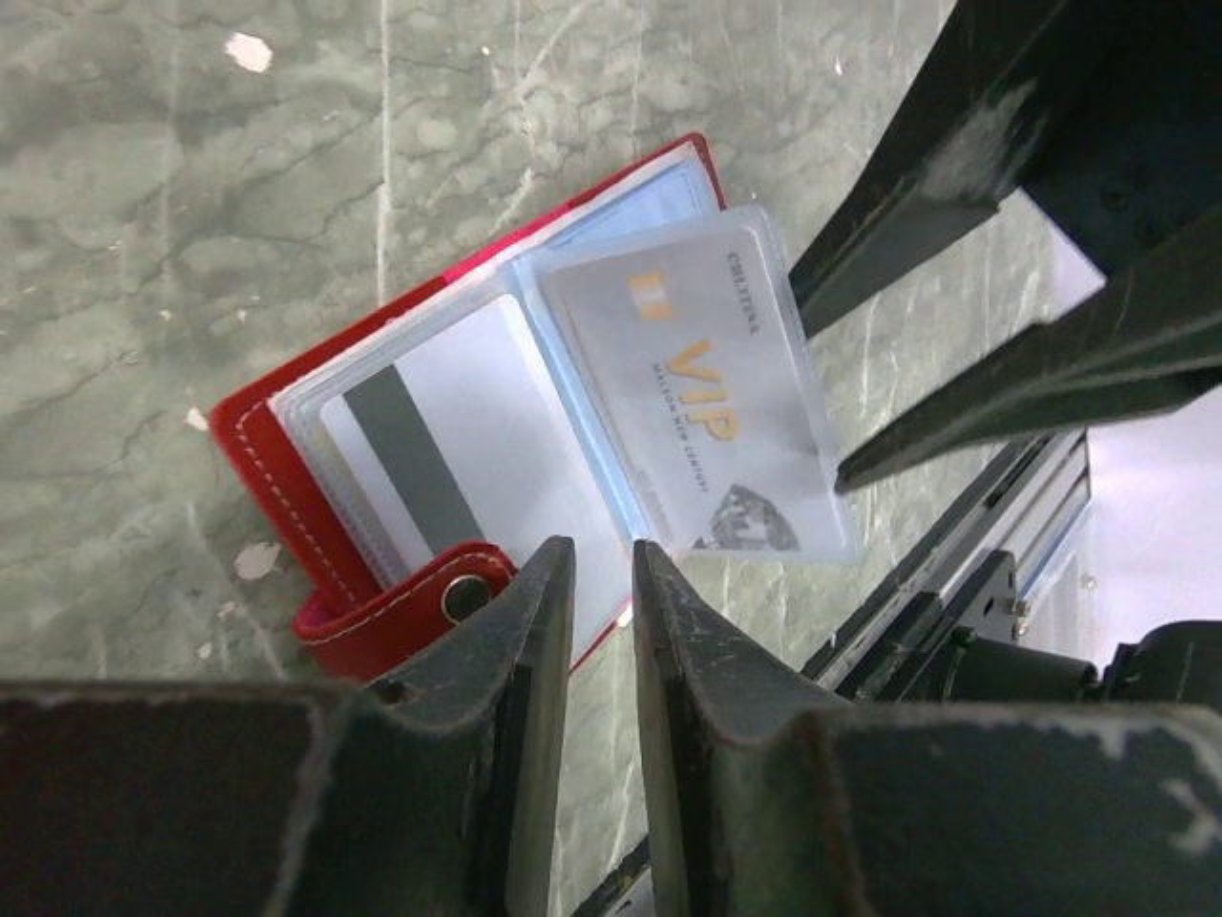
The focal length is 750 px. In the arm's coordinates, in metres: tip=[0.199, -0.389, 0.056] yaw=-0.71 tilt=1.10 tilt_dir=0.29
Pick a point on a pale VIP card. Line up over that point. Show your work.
Pale VIP card: pixel (697, 383)
Where the gripper would land: (503, 541)
Gap right in the picture ≈ 0.026 m
Gap up in the picture ≈ 0.037 m
Picture right, in the arm's axes = (cos(yaw), sin(yaw)) = (cos(-0.71), sin(-0.71)) = (0.758, -0.652)
Picture up, in the arm's axes = (-sin(yaw), cos(yaw)) = (0.652, 0.758)
Move = gap right · picture right + gap up · picture up = 0.026 · (0.758, -0.652) + 0.037 · (0.652, 0.758) = (0.044, 0.011) m
Goal = tip + move = (0.199, -0.389) + (0.044, 0.011) = (0.243, -0.378) m
Length of the move = √(0.044² + 0.011²) = 0.045 m
Lined up before the move (within 0.02 m)? 0.045 ≥ 0.02, so no
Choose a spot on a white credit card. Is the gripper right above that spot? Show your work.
White credit card: pixel (430, 461)
Where the gripper would land: (503, 541)
Gap right in the picture ≈ -0.020 m
Gap up in the picture ≈ 0.020 m
Picture right, in the arm's axes = (cos(yaw), sin(yaw)) = (cos(-0.71), sin(-0.71)) = (0.758, -0.652)
Picture up, in the arm's axes = (-sin(yaw), cos(yaw)) = (0.652, 0.758)
Move = gap right · picture right + gap up · picture up = -0.020 · (0.758, -0.652) + 0.020 · (0.652, 0.758) = (-0.002, 0.028) m
Goal = tip + move = (0.199, -0.389) + (-0.002, 0.028) = (0.197, -0.361) m
Length of the move = √((-0.002)² + 0.028²) = 0.028 m
Lined up (within 0.02 m)? 0.028 ≥ 0.02, so no
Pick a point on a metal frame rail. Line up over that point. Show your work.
Metal frame rail: pixel (955, 575)
Where the gripper would land: (503, 541)
Gap right in the picture ≈ 0.301 m
Gap up in the picture ≈ -0.048 m
Picture right, in the arm's axes = (cos(yaw), sin(yaw)) = (cos(-0.71), sin(-0.71)) = (0.758, -0.652)
Picture up, in the arm's axes = (-sin(yaw), cos(yaw)) = (0.652, 0.758)
Move = gap right · picture right + gap up · picture up = 0.301 · (0.758, -0.652) + (-0.048) · (0.652, 0.758) = (0.197, -0.233) m
Goal = tip + move = (0.199, -0.389) + (0.197, -0.233) = (0.396, -0.622) m
Length of the move = √(0.197² + (-0.233)²) = 0.305 m
Lined up before the move (within 0.02 m)? 0.305 ≥ 0.02, so no
